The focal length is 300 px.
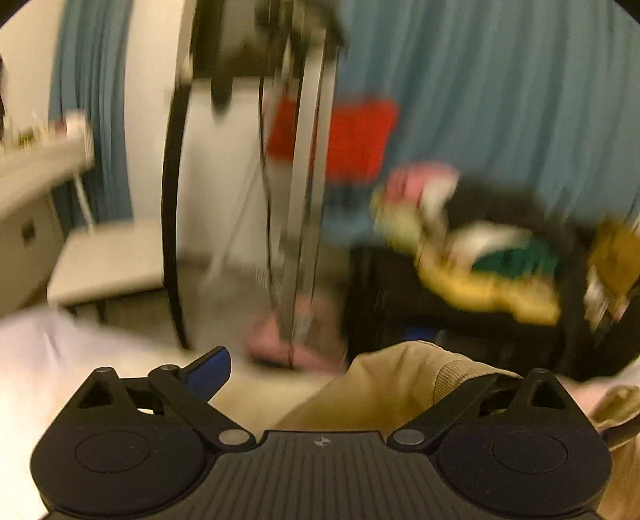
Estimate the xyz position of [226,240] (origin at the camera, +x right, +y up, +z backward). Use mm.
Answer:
(-435, 181, -1270)

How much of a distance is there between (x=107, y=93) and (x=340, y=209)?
115.8 centimetres

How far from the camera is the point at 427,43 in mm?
703

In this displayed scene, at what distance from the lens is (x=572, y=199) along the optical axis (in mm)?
938

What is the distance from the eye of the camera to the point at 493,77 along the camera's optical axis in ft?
2.429

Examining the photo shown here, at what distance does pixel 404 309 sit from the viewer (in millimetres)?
624

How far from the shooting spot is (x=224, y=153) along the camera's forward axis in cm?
105.2

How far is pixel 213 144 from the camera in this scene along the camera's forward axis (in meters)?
1.029

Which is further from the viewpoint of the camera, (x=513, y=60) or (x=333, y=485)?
(x=513, y=60)

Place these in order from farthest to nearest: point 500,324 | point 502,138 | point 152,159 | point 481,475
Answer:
1. point 152,159
2. point 502,138
3. point 500,324
4. point 481,475

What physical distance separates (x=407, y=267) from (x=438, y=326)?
16.3cm

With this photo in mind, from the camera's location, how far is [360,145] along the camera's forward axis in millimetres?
617

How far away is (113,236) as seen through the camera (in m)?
0.763

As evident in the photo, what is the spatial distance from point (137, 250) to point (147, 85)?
0.770m

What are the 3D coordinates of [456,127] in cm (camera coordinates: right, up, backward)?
(46.2, 53.8, -87.5)

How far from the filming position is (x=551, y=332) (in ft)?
2.058

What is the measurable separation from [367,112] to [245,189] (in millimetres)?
705

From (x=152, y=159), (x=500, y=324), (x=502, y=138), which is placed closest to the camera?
(x=500, y=324)

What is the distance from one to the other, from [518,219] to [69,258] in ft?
4.066

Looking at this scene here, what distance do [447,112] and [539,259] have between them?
1.901ft

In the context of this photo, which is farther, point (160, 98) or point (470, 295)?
point (160, 98)

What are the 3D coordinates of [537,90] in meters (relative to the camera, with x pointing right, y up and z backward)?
(0.789, 0.708, -0.726)
